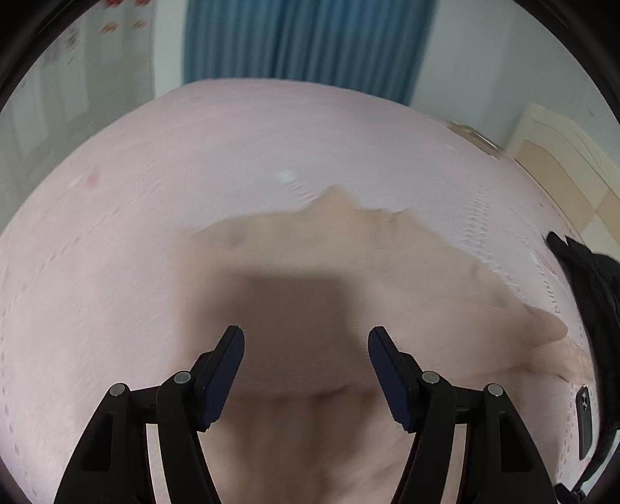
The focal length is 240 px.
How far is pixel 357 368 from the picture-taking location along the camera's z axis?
0.17 meters

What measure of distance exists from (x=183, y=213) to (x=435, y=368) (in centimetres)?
31.4

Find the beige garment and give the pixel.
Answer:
(310, 264)

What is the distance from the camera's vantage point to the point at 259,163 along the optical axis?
346mm

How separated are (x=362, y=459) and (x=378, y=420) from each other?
0.03 m

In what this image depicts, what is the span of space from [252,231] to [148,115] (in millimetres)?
676

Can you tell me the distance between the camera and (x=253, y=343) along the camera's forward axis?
0.563 feet

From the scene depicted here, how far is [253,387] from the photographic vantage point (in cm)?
15.0

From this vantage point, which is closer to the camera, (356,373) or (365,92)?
(356,373)

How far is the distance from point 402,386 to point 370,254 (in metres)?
0.19

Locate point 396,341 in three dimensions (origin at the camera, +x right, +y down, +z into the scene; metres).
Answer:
(0.076, 0.061, 0.187)

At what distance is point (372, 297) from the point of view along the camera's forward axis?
0.695ft

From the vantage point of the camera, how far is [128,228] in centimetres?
22.9

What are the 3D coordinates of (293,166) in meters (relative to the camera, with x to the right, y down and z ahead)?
(-0.022, -0.163, 0.353)

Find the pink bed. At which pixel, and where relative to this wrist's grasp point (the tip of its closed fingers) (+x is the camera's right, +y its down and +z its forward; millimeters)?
(155, 163), offset (-263, -219, 193)

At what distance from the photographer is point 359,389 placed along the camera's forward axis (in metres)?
0.16

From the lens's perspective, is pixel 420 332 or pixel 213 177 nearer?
pixel 420 332

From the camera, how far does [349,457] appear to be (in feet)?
0.41

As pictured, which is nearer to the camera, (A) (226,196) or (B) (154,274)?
(B) (154,274)
